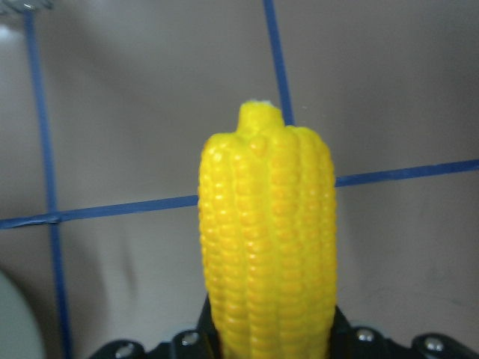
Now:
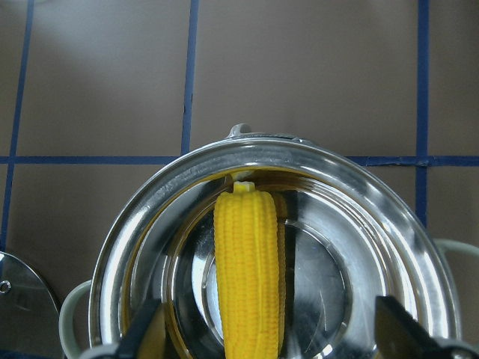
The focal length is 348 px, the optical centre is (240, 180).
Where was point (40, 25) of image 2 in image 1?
out of view
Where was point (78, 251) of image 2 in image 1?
out of view
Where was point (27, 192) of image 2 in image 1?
out of view
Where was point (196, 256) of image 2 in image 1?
out of view
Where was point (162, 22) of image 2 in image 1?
out of view
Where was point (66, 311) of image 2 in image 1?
out of view
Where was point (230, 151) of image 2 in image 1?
out of view
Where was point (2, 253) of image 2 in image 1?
out of view
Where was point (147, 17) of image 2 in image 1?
out of view
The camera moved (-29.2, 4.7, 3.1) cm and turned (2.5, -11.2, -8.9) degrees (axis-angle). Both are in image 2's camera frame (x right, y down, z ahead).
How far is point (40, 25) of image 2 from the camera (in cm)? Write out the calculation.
Match in image 1: out of view, so can't triangulate
Depth by eye ≈ 45.9 cm
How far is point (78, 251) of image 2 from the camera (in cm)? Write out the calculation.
Match in image 1: out of view, so can't triangulate
Depth by eye ≈ 40.9 cm
